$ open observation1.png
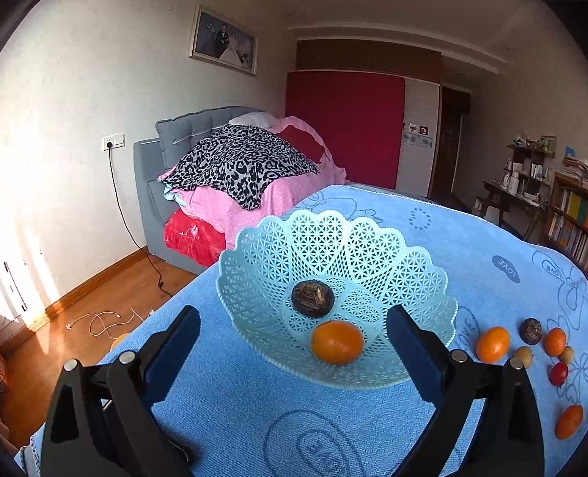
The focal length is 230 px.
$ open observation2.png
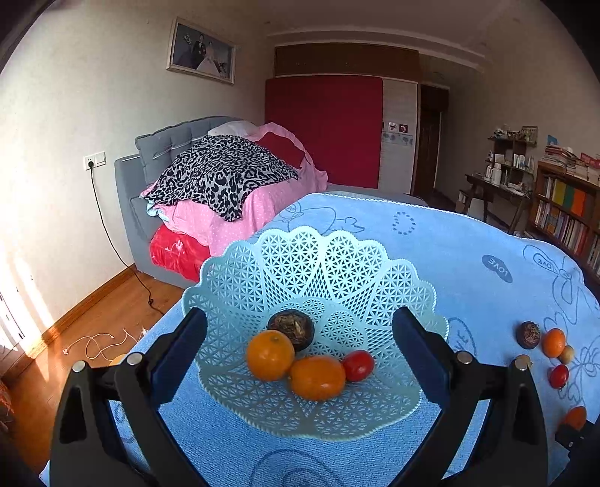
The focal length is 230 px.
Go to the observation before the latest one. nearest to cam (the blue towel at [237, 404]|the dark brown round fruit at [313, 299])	The blue towel.
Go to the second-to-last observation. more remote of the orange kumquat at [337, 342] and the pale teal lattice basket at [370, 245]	The pale teal lattice basket.
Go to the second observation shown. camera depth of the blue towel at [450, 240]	14 in.
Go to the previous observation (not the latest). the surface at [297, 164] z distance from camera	51 in.
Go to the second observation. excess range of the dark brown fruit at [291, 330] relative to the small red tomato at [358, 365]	1 in.
